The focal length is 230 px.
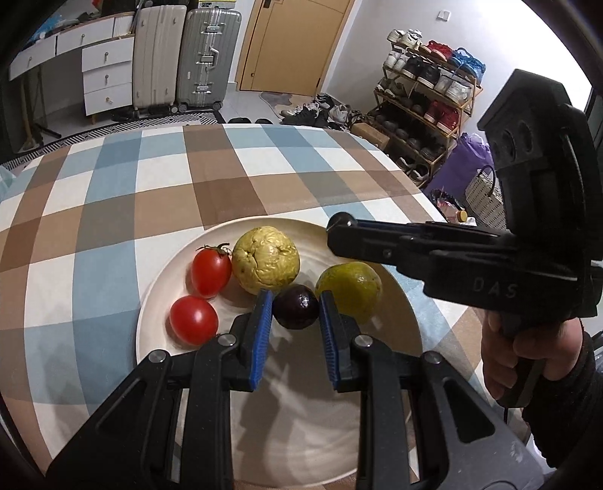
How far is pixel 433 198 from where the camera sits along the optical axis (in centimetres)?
89.3

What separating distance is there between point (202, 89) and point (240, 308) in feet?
5.865

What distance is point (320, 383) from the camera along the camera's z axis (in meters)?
0.155

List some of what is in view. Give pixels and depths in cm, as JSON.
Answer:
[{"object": "small dark plum", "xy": [295, 307], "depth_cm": 12.2}, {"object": "cream plate", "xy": [158, 302], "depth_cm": 14.3}, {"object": "bumpy yellow guava", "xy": [266, 260], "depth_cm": 15.9}, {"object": "green-yellow citrus", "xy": [352, 290], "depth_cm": 16.2}]

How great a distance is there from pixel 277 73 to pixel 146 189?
8.204ft

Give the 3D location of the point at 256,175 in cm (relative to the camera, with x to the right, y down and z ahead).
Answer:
(-5.3, -8.1, 30.3)

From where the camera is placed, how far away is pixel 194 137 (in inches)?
12.93

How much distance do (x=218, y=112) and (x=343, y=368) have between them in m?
1.882

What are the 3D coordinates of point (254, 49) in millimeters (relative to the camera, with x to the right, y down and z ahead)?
(-417, -1864, 1741)

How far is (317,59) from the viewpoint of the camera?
2085 millimetres

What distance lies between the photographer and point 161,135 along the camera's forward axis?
312mm

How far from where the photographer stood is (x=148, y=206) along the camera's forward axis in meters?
0.220

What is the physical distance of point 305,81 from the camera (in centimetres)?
227.7

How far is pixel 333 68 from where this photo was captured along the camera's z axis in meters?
2.226

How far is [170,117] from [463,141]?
2.031 meters

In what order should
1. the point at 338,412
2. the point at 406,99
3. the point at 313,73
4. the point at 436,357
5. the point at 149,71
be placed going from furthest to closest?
the point at 313,73, the point at 406,99, the point at 149,71, the point at 338,412, the point at 436,357

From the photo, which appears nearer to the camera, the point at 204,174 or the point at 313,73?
the point at 204,174

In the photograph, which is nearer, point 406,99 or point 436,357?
point 436,357
